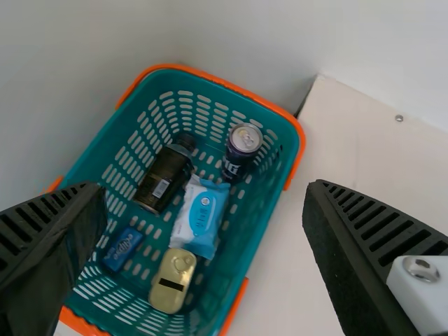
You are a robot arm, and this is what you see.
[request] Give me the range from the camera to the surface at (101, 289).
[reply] 40.5 cm
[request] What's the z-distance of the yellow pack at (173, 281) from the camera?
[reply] 45.1 cm
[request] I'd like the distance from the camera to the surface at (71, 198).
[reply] 10.0 cm
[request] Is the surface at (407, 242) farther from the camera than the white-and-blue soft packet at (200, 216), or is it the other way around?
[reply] The white-and-blue soft packet at (200, 216)
